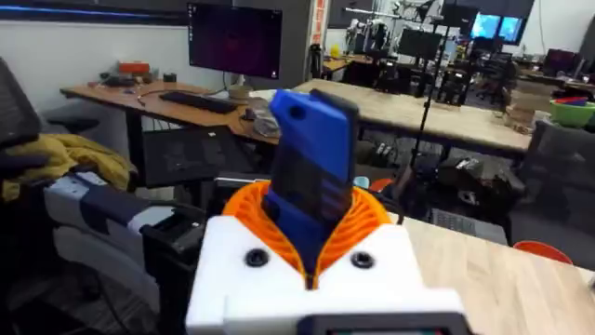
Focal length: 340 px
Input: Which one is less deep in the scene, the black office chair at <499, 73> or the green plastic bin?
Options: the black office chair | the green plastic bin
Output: the green plastic bin
